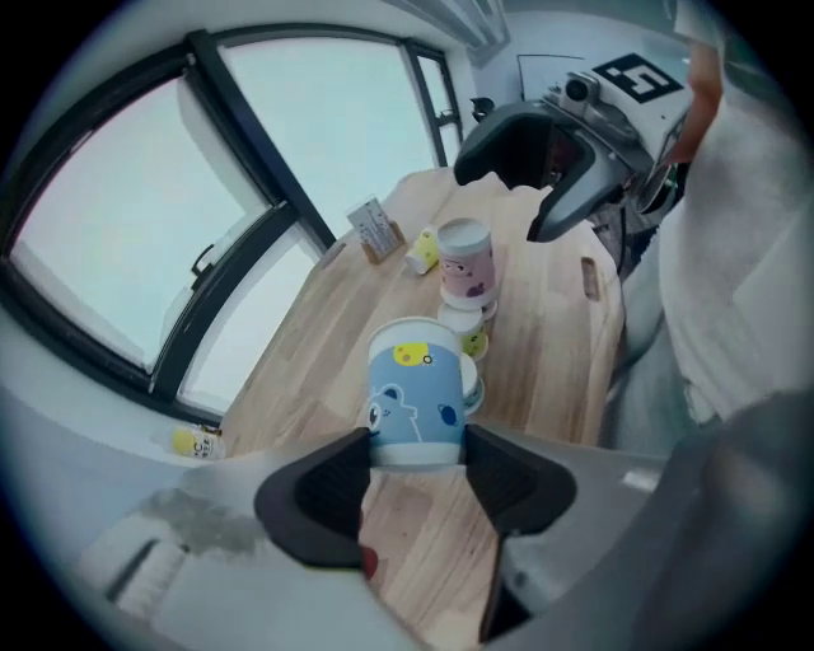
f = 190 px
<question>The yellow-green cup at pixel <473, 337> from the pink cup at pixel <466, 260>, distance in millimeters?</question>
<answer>94</answer>
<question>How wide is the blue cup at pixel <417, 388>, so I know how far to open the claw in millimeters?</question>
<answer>51</answer>
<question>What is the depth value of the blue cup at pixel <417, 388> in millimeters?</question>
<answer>93</answer>
